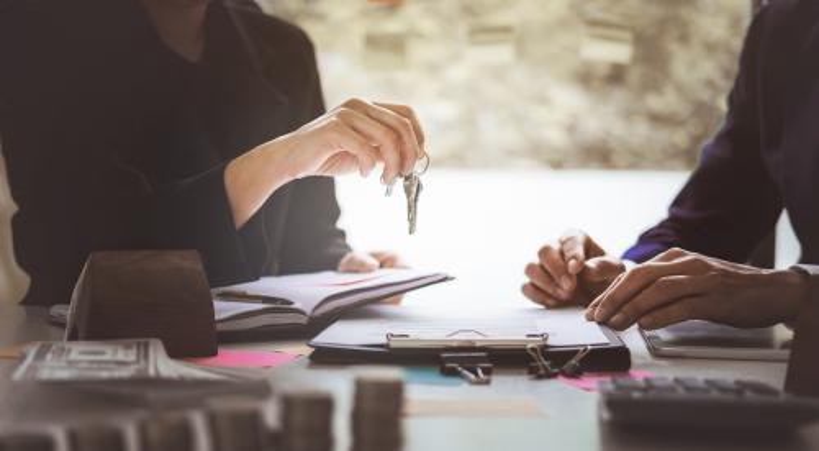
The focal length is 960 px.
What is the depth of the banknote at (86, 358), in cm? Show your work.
Edges: (19, 363), (156, 359)
Real size across the line of sight ~ 10.8 cm
Size in the image = sqrt((156 - 19)**2 + (363 - 359)**2) = 137 px
Depth = focal length * real size / size in the image = 960 * 10.8 / 137 = 75.7 cm
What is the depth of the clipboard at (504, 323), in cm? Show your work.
Edges: (311, 339), (630, 352)
Real size across the line of sight ~ 31.3 cm
Size in the image = sqrt((630 - 311)**2 + (352 - 339)**2) = 319 px
Depth = focal length * real size / size in the image = 960 * 31.3 / 319 = 94.2 cm
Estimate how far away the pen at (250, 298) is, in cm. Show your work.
Edges: (215, 295), (293, 301)
Real size across the line of sight ~ 9.7 cm
Size in the image = sqrt((293 - 215)**2 + (301 - 295)**2) = 78 px
Depth = focal length * real size / size in the image = 960 * 9.7 / 78 = 119.4 cm
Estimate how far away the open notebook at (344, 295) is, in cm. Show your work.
Edges: (212, 299), (451, 278)
Real size across the line of sight ~ 30.4 cm
Size in the image = sqrt((451 - 212)**2 + (299 - 278)**2) = 240 px
Depth = focal length * real size / size in the image = 960 * 30.4 / 240 = 121.6 cm
